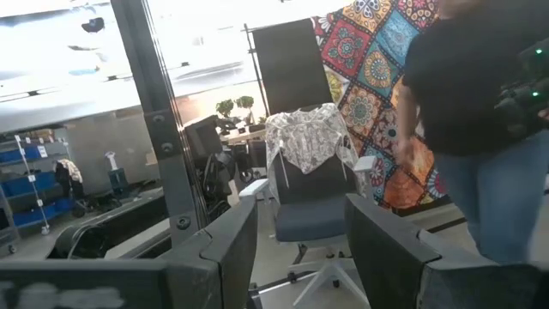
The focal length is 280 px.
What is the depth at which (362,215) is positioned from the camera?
0.088m

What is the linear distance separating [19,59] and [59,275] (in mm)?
5455

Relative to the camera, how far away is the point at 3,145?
4.605 meters

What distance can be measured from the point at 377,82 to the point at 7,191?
5.842 metres

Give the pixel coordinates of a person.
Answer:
(480, 129)

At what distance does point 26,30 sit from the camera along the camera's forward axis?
379.3cm

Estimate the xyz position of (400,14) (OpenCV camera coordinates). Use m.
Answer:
(0.902, -1.029, 2.002)

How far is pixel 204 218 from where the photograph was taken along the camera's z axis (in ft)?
0.660

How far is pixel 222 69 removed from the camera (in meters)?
3.645

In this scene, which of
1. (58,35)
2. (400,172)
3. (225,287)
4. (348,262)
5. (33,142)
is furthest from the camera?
(33,142)

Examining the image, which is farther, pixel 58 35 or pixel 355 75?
pixel 58 35

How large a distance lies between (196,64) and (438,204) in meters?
3.175

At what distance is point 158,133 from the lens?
200 millimetres

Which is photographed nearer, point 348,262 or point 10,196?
point 348,262

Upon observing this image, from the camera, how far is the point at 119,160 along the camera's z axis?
4.992 m

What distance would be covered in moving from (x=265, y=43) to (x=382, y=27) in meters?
0.858

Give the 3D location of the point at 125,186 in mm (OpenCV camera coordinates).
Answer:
(-2813, 569, 5206)

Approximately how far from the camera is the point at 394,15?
1996mm
